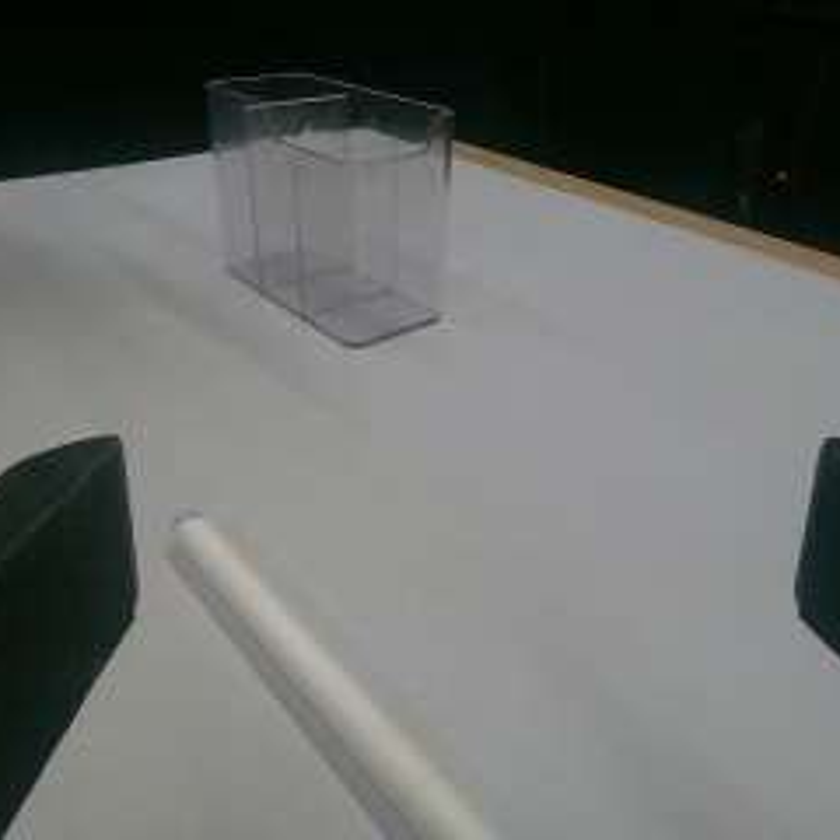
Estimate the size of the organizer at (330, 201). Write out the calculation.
True span ≈ 12.9 cm
Edge pixels: (321, 329), (331, 81)
Span in pixels = √((331 - 321)² + (329 - 81)²) = 248 px
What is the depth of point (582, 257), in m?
0.47
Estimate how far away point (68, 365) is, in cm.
34.5
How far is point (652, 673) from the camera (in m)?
0.21
